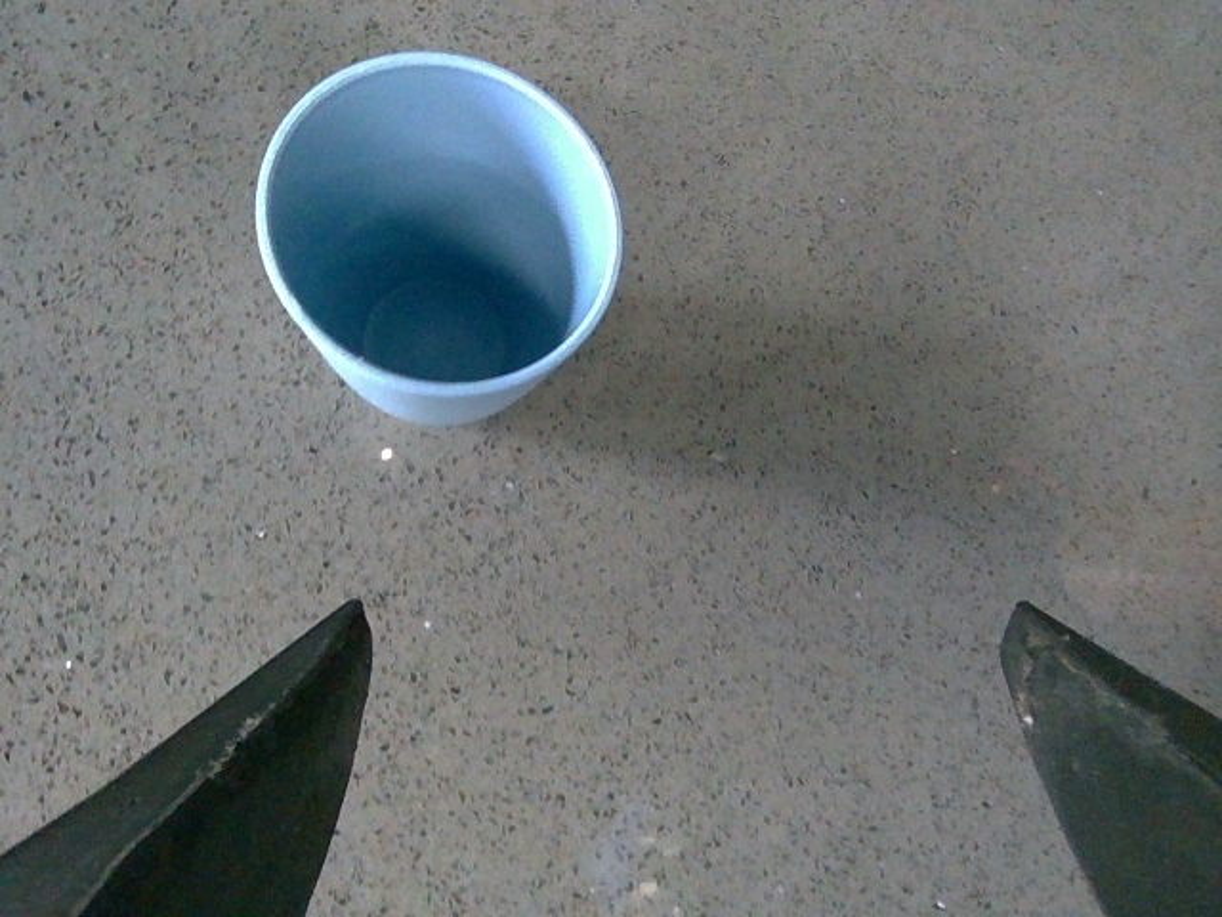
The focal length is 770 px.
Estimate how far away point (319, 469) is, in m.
0.25
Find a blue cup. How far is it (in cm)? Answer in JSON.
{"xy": [440, 228], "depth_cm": 23.5}
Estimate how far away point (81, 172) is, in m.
0.25
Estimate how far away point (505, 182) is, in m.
0.21
